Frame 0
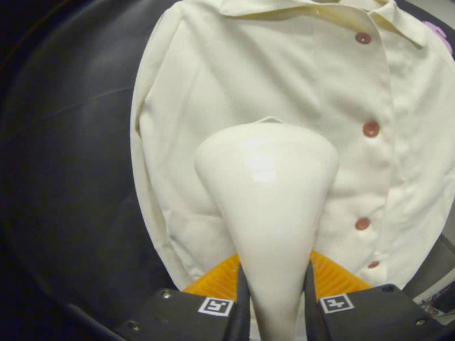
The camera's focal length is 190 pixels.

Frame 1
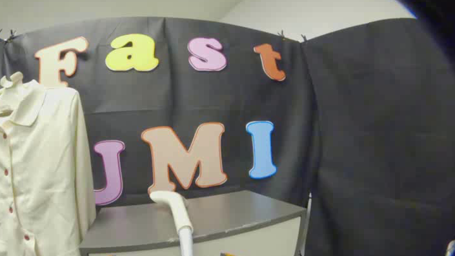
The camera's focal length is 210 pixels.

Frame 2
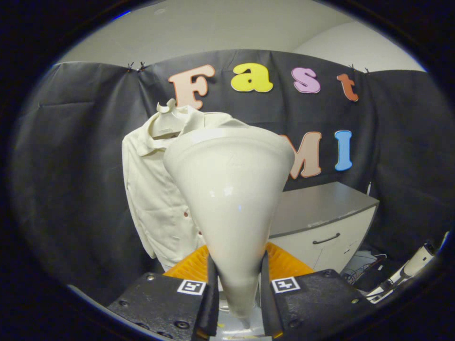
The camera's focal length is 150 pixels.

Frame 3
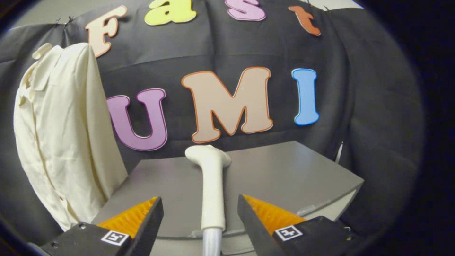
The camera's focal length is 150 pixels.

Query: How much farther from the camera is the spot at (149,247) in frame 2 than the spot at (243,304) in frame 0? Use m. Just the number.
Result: 0.414
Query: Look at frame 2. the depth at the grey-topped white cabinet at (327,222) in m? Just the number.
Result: 0.384
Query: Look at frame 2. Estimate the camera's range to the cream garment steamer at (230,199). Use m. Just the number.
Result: 0.094
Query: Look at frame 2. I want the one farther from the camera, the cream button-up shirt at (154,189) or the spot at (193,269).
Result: cream button-up shirt at (154,189)
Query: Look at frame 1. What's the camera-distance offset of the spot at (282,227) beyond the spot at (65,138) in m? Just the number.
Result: 0.119
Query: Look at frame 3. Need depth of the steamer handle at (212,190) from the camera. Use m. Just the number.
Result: 0.255
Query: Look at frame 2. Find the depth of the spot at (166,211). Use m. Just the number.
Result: 0.432
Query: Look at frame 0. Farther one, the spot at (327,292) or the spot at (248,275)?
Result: spot at (248,275)
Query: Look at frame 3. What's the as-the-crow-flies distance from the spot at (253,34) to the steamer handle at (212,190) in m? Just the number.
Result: 0.695
